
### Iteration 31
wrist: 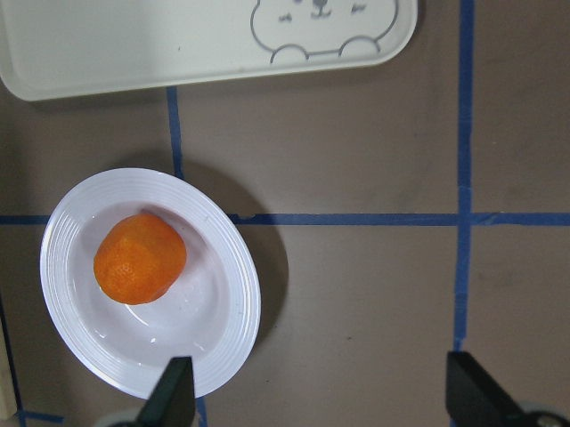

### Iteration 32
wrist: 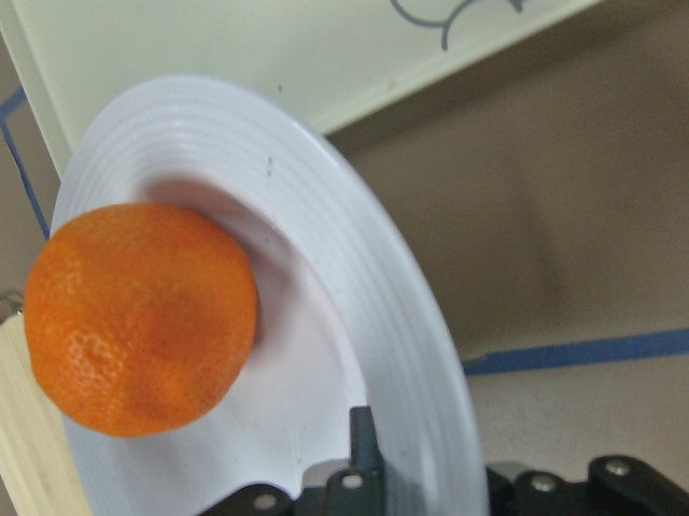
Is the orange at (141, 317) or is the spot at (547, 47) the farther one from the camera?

the spot at (547, 47)

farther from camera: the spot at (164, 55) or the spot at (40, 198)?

the spot at (40, 198)

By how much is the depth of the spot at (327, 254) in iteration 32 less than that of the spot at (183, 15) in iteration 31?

23.0 cm

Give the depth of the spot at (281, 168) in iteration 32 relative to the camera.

about 11.8 cm

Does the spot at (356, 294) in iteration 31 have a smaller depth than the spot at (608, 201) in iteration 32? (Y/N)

N

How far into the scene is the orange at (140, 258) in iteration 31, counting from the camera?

about 33.0 cm

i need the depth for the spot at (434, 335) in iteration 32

about 10.4 cm

